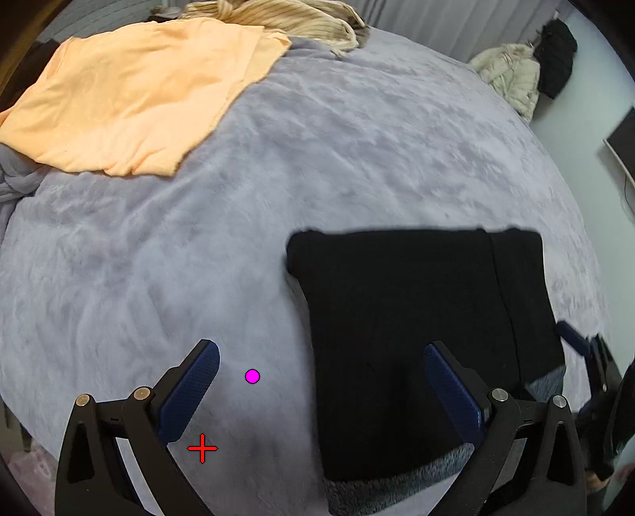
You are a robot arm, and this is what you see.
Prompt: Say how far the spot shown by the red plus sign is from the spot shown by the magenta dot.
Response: 2.9 in.

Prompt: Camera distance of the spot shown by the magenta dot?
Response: 6.3 in.

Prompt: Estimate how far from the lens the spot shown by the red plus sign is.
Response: 5.1 in.

